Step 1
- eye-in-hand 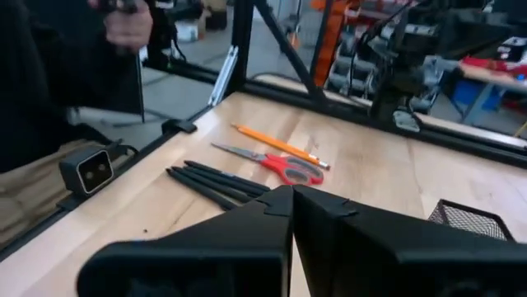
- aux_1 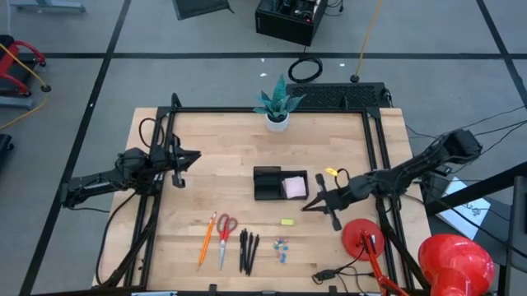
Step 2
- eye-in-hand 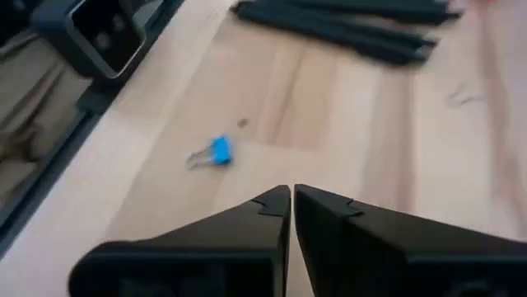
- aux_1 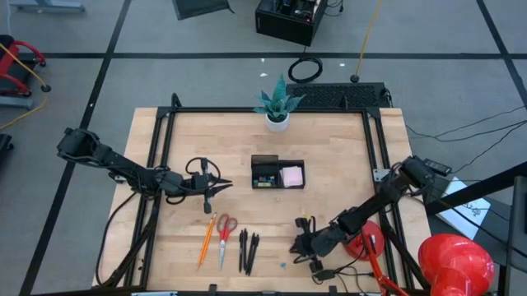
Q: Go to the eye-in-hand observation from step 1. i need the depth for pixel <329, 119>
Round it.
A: Roughly 62 cm from the viewpoint.
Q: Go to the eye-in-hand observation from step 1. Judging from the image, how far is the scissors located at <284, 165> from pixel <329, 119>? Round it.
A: 25 cm or so.
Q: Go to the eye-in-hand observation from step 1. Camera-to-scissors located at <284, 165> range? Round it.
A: It's about 42 cm away.
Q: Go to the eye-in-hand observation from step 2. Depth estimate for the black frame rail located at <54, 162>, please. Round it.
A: Around 16 cm.
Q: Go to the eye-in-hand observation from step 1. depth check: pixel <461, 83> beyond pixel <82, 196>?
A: yes
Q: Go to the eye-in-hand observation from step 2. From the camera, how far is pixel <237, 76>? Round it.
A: 18 cm from the camera.
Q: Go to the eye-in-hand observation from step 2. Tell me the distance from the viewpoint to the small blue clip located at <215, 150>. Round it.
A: The camera is 15 cm from the small blue clip located at <215, 150>.
